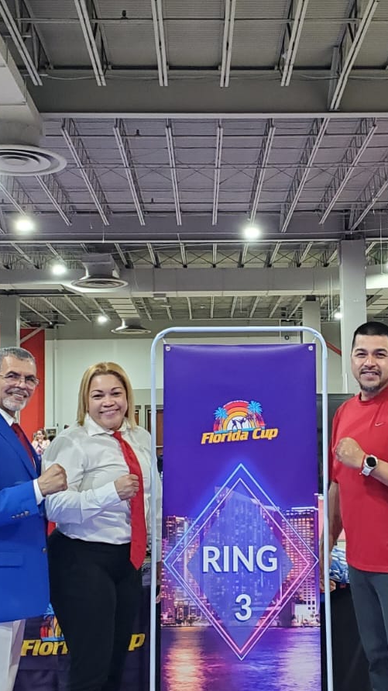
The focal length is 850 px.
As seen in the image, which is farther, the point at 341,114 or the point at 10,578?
the point at 341,114

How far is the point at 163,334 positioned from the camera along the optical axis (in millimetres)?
3499

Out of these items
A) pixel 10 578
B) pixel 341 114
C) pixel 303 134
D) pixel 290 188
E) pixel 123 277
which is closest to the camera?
pixel 10 578

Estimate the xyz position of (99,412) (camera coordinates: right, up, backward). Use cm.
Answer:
(-38, -27, -343)

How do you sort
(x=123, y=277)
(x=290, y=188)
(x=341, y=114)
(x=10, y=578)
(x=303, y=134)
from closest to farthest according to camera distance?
(x=10, y=578) → (x=341, y=114) → (x=303, y=134) → (x=290, y=188) → (x=123, y=277)

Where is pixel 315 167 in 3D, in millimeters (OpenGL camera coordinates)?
(1889, 2754, -13069)

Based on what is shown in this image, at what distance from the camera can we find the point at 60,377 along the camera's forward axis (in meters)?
27.0

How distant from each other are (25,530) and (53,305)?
21.7 meters

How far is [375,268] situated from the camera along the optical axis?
17.9 metres

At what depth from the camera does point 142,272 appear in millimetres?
19094

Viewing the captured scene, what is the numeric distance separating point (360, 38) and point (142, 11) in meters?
2.16

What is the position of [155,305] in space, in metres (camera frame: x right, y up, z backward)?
(-1.14, 1.18, -25.39)

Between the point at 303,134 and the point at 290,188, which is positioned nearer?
the point at 303,134

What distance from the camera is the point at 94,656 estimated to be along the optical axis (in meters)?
3.21

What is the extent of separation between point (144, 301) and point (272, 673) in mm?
21116

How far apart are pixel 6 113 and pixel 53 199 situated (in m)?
5.41

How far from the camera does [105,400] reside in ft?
11.2

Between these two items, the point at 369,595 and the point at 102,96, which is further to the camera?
the point at 102,96

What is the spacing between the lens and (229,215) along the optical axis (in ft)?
52.9

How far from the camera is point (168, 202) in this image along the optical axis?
15.3 meters

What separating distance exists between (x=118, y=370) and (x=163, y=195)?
11.6 metres

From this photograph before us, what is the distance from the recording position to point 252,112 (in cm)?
982

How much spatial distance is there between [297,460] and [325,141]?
9.15 metres
